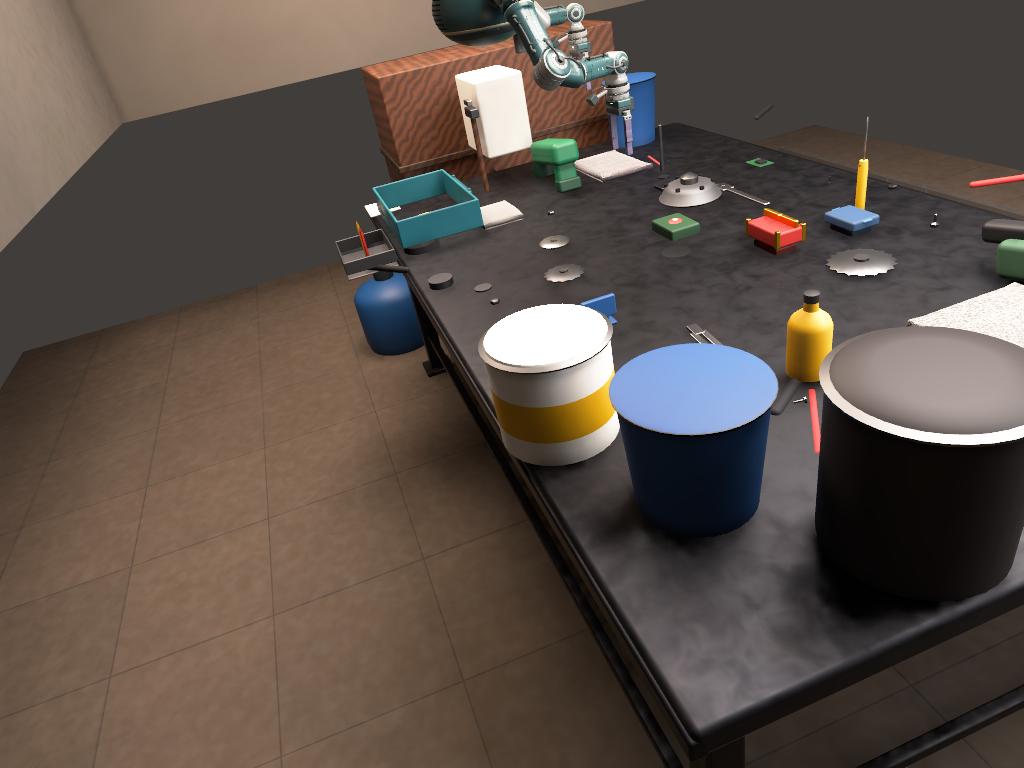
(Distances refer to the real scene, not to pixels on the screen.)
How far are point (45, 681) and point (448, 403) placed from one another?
1.708m

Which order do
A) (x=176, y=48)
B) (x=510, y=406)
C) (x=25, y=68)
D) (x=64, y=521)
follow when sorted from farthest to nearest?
(x=176, y=48) > (x=64, y=521) > (x=25, y=68) > (x=510, y=406)

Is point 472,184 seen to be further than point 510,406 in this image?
Yes

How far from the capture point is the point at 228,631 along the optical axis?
220.9 centimetres

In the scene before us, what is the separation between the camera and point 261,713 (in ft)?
6.351

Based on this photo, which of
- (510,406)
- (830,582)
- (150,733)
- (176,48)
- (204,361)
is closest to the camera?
(830,582)

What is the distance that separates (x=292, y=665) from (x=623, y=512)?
1.338 m

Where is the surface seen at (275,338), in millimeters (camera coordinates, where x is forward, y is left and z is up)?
(4009, 1351, 260)

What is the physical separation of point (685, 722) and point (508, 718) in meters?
1.039

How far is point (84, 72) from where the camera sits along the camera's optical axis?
299.2 cm

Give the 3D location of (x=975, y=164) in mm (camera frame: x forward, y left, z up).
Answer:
(4353, -2875, 1362)

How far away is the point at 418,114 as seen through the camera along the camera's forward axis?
308.3 centimetres

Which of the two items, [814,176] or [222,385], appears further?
[222,385]

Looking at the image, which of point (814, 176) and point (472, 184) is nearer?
point (814, 176)

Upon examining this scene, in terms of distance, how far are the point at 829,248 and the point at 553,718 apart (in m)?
1.437

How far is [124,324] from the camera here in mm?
4615

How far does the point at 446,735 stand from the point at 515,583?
1.656 ft

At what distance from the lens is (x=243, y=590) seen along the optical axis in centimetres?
235.0

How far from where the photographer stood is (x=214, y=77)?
341.6 cm

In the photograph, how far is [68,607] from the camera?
243.0 centimetres

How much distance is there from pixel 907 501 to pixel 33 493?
3423 millimetres

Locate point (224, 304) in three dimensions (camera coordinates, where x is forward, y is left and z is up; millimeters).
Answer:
(4600, 1885, 521)

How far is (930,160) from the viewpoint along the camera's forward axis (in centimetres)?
454.4
